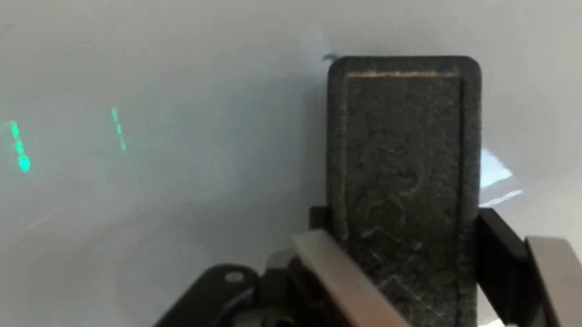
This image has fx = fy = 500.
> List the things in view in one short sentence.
There is a dark rectangular object, parts of a gripper, and a glossy pale surface with reflections.
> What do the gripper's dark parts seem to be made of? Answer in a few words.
Probably black plastic.
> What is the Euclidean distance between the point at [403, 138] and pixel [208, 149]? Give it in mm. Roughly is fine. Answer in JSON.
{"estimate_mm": 87}
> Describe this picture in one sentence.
A robot gripper holds or reaches around a dark, rounded rectangular object in front of a shiny pale surface with green glints on it.
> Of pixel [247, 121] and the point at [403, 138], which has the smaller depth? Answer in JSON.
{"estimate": "point at [403, 138]"}
